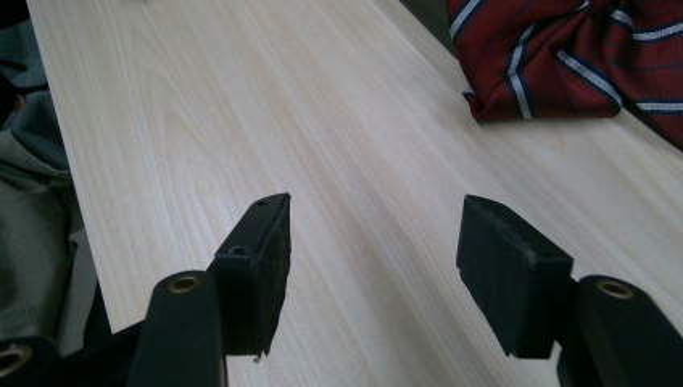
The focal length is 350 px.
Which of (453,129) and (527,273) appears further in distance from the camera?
(453,129)

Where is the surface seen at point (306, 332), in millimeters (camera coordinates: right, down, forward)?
(-16, 64, 161)

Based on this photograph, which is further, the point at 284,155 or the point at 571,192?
the point at 284,155

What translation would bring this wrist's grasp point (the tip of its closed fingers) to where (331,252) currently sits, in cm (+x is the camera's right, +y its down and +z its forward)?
(-1.4, 2.2, 5.9)

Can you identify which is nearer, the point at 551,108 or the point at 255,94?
the point at 551,108

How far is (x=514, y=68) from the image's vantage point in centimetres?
16.4

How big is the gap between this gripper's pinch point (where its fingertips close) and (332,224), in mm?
66

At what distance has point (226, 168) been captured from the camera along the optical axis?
0.197 m

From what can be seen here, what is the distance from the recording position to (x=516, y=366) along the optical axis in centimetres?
14.3

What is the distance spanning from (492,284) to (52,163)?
0.351 meters

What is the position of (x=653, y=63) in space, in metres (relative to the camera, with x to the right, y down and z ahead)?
(0.147, -0.061, 0.165)

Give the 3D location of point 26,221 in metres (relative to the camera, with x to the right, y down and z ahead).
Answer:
(-0.236, 0.021, 0.261)

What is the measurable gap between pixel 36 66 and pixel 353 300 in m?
1.483

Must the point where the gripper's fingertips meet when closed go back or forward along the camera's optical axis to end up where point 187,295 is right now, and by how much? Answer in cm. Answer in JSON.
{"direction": "back", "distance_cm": 4.7}

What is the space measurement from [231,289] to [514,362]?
0.129 metres

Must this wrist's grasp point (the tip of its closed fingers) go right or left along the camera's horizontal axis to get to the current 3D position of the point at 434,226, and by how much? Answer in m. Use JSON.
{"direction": "right", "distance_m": 0.036}

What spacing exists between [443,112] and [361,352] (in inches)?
5.00

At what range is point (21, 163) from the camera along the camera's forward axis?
294 mm

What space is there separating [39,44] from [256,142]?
0.203m

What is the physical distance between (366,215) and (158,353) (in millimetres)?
130

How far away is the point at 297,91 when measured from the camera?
0.207 meters

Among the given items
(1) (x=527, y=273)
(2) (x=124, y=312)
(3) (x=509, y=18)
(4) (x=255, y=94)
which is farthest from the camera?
(4) (x=255, y=94)

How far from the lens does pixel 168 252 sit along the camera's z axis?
186mm

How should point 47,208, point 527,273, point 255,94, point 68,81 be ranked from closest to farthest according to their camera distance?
point 527,273, point 255,94, point 68,81, point 47,208

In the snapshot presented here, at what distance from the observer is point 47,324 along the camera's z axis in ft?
0.790

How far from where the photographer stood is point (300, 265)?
17.2cm

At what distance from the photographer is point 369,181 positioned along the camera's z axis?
181 millimetres
